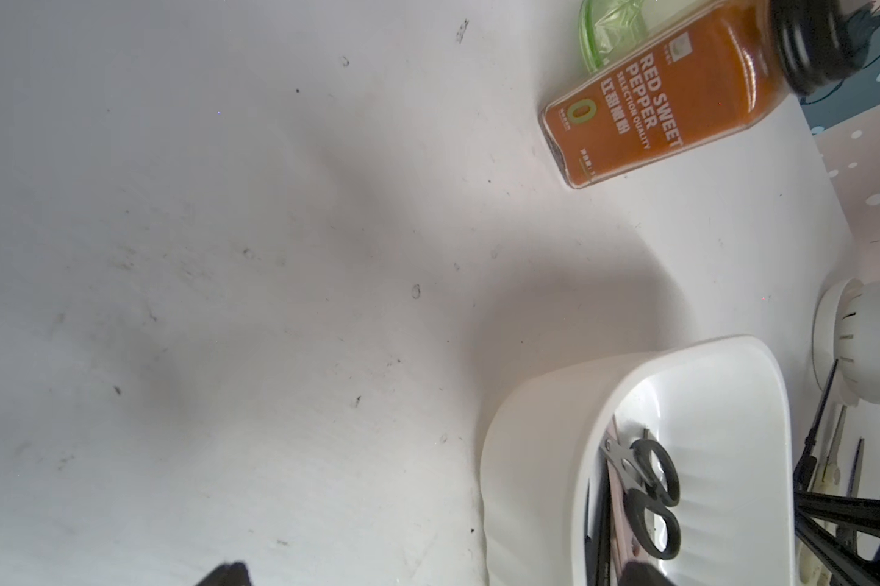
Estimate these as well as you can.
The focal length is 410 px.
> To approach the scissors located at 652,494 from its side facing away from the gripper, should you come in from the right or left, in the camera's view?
right
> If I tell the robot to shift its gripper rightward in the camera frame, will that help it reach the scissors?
yes
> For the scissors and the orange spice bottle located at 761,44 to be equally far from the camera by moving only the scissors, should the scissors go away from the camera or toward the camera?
toward the camera
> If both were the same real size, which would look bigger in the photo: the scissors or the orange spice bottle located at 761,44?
the orange spice bottle
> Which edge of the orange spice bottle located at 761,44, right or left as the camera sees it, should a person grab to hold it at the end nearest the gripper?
left
